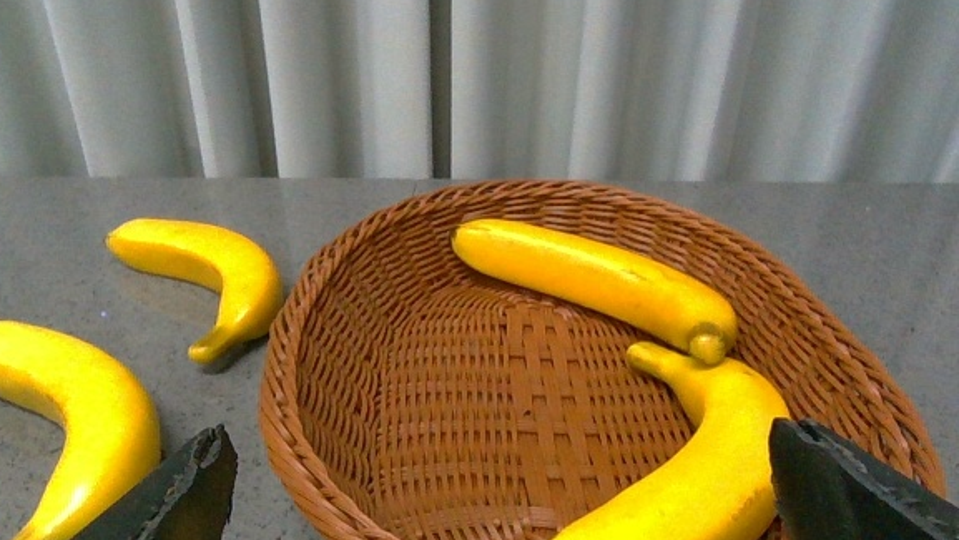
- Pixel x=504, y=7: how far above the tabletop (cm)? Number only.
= 15.8
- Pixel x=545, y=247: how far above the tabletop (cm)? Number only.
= 5.1
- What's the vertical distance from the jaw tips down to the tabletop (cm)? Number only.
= 15.9
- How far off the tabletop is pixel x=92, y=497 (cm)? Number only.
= 3.5
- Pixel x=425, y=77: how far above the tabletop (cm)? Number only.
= 9.6
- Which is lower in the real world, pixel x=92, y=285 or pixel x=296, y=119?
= pixel x=92, y=285
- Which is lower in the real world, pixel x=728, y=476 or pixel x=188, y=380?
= pixel x=188, y=380
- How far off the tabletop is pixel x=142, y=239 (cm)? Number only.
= 3.0
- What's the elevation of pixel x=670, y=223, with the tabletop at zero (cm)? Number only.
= 6.2
